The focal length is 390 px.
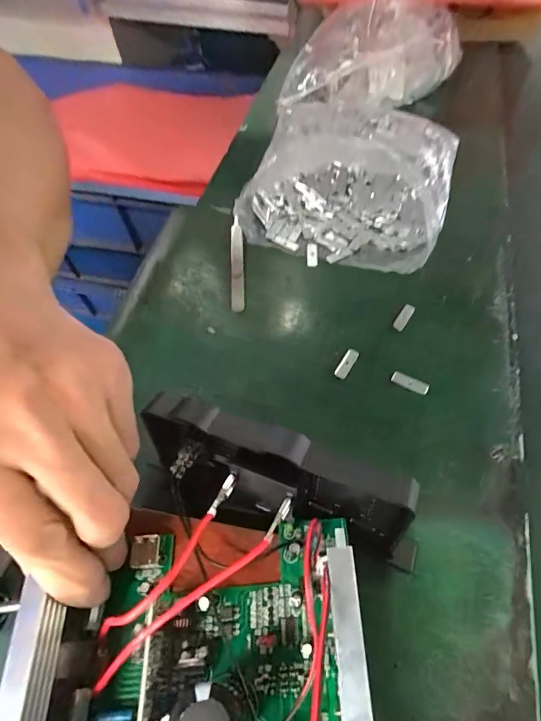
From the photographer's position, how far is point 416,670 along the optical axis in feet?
0.518

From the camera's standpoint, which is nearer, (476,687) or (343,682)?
(343,682)

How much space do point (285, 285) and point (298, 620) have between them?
0.239 meters

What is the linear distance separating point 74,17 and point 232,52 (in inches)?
10.71

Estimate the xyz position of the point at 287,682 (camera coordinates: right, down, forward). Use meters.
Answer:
(0.008, 0.139, 0.145)

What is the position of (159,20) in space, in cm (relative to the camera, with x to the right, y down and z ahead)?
(-18.1, -57.9, 82.9)

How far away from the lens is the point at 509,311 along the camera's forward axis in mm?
292

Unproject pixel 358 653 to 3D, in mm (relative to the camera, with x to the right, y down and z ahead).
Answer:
(32, 105, 120)

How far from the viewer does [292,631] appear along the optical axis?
0.515 ft

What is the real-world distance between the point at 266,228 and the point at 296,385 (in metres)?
0.163

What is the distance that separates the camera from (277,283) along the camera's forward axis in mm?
324

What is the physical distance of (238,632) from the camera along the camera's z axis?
0.524 ft

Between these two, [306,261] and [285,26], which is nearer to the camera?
[306,261]

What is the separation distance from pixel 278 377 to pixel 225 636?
161 mm

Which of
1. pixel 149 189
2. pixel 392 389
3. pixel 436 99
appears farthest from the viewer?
pixel 149 189

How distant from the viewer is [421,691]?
0.153m

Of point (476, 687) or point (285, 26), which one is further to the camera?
point (285, 26)

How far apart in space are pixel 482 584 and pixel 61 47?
111.4 cm

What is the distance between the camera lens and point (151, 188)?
682mm

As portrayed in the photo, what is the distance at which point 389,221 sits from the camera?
1.176 ft

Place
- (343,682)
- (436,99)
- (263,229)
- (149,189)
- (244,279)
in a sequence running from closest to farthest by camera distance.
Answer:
1. (343,682)
2. (244,279)
3. (263,229)
4. (436,99)
5. (149,189)

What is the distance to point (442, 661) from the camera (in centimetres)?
15.8

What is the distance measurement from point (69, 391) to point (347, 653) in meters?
0.135
